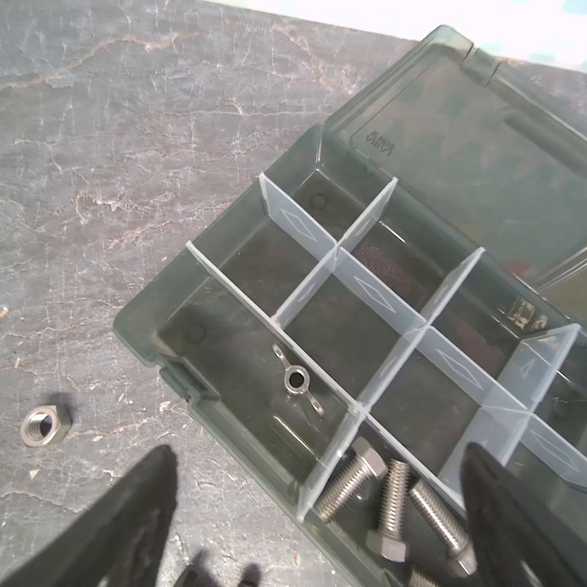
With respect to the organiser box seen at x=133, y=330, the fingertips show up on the right side of the frame.
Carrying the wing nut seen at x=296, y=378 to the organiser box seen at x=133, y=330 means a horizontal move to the left in the frame.
